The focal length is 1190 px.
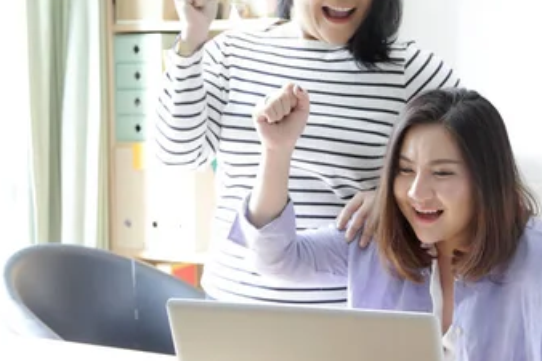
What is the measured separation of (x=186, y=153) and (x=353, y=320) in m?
0.96

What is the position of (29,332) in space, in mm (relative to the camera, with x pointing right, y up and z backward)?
(-470, -297, -2303)

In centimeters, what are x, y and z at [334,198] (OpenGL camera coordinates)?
(12, -3, -219)

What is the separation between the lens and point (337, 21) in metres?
2.17

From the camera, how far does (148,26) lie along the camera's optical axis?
12.2 feet

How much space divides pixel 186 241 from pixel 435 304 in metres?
1.95

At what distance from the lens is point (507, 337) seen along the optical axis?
1.76m

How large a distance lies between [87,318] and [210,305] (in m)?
1.24

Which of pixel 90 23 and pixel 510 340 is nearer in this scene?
pixel 510 340

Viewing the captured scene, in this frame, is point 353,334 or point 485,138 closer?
point 353,334

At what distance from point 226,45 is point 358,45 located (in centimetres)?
28

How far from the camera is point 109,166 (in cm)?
382

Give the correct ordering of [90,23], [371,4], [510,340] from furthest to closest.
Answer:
1. [90,23]
2. [371,4]
3. [510,340]

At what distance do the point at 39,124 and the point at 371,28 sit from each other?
1.68m

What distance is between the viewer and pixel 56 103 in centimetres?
372

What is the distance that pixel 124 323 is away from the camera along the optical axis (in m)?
2.66

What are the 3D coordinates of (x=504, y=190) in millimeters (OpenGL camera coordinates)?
(344, -14, -1771)

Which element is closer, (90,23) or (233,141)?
(233,141)

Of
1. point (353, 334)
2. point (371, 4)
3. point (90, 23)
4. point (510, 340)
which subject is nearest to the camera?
point (353, 334)

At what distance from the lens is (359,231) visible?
1.97 m

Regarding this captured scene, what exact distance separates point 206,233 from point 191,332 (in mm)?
2249

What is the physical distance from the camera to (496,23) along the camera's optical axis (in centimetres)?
354

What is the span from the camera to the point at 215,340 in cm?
145
